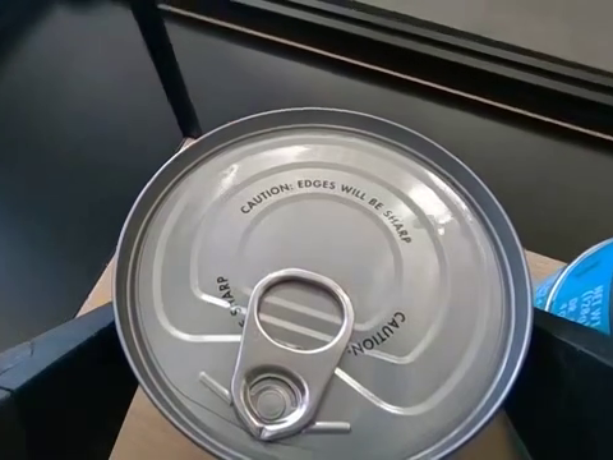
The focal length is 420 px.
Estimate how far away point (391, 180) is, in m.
0.092
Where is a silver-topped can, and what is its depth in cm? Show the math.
Pixel: (309, 320)
Edges: (114, 284), (528, 284)
Apparent size = 528 - 114 = 414 px
True size ≈ 8.1 cm
Distance = focal length · true size / apparent size = 420 · 8.1 / 414 = 8.2 cm
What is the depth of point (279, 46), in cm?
27.1
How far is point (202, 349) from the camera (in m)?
0.077
